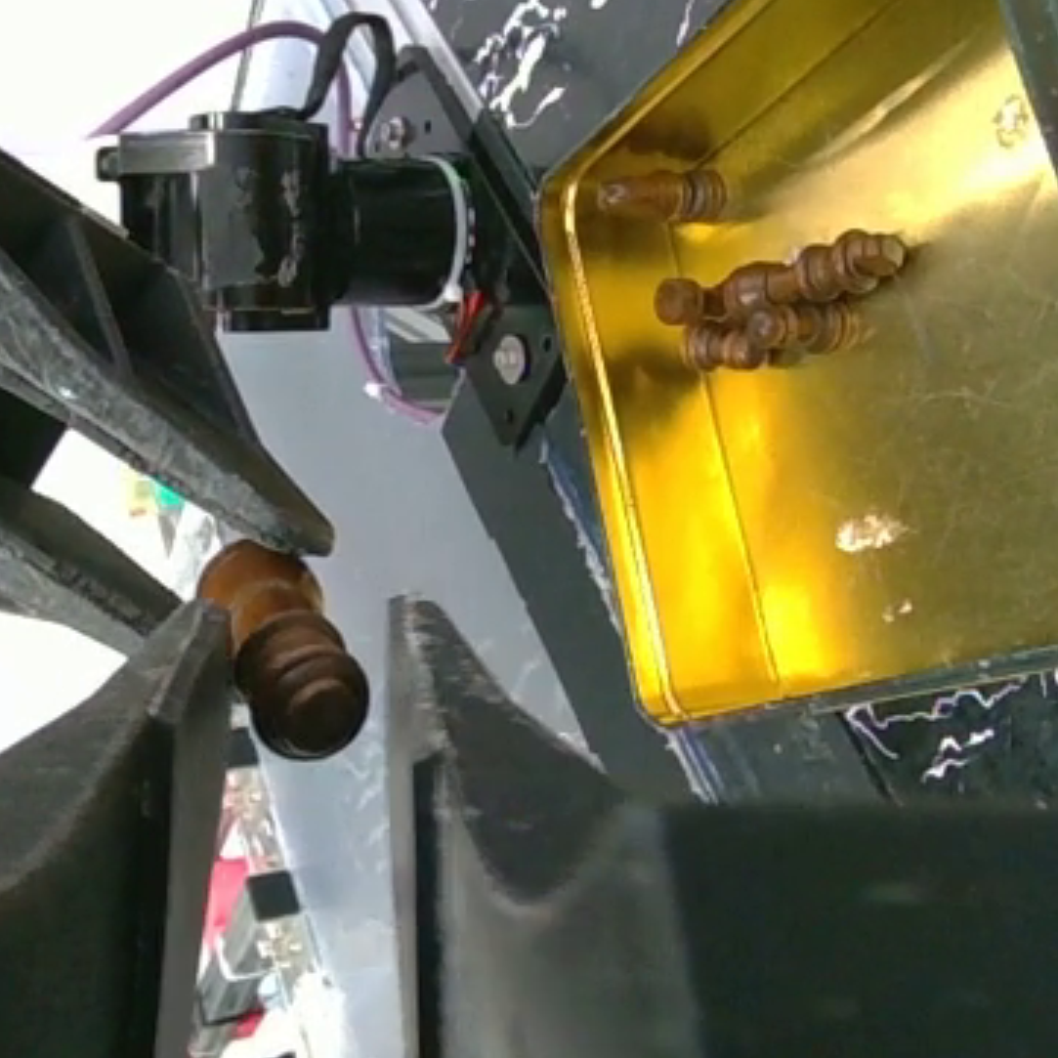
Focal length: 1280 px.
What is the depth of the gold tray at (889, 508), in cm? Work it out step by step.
Actual span ≈ 17.4 cm
Opposite edges: (718, 20), (929, 672)
Span in pixels = sqrt((929 - 718)^2 + (672 - 20)^2) = 685 px
Distance = focal length * actual span / span in pixels = 1280 * 17.4 / 685 = 32.5 cm
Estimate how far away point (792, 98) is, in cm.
34.9
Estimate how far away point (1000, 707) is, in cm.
30.9
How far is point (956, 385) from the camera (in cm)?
31.1
